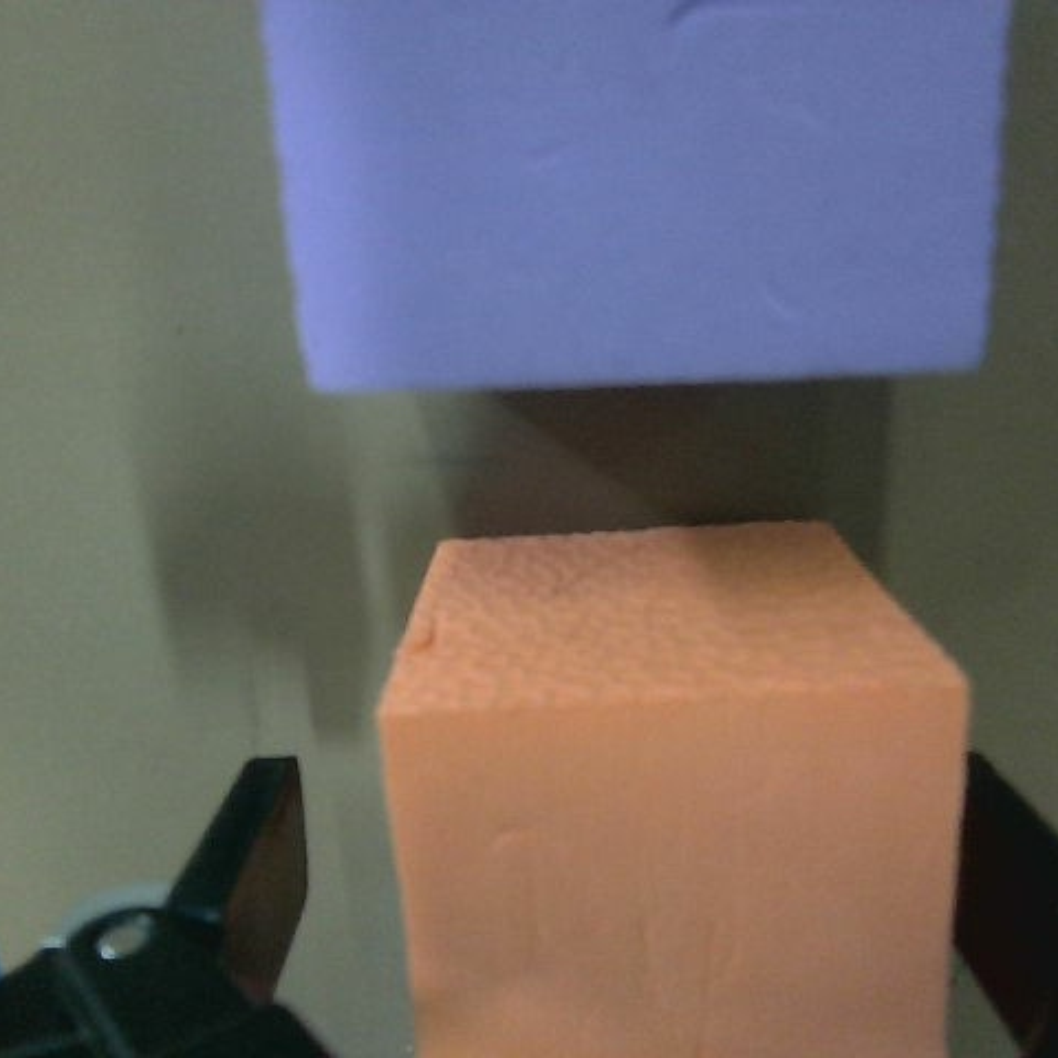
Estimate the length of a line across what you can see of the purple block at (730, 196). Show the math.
Physical size ≈ 6.0 cm
Edges: (283, 196), (997, 196)
Size in pixels = 997 - 283 = 714 px
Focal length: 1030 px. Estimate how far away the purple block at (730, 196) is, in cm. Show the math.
Distance = focal length · physical size / size in pixels = 1030 · 6.0 / 714 = 8.7 cm
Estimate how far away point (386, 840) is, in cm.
17.5
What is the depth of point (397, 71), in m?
0.08
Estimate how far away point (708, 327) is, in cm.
9.0
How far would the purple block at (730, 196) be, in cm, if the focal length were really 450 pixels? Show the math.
Distance = focal length · physical size / size in pixels = 450 · 6.0 / 714 = 3.8 cm
